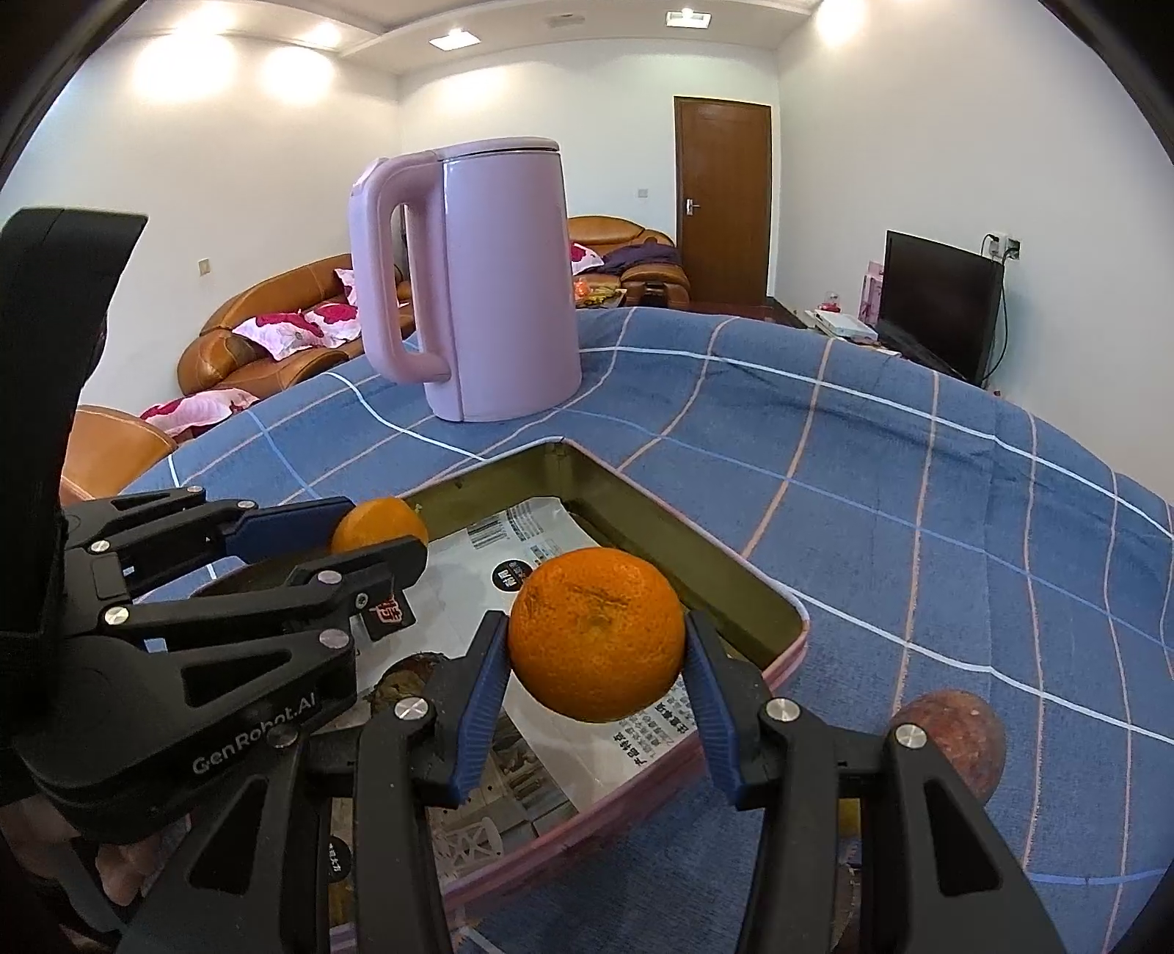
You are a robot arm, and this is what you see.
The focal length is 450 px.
The span of the orange near column 596, row 621 from edge to edge is 4 centimetres.
The distance from the camera to the dark reddish round fruit is 9 centimetres.
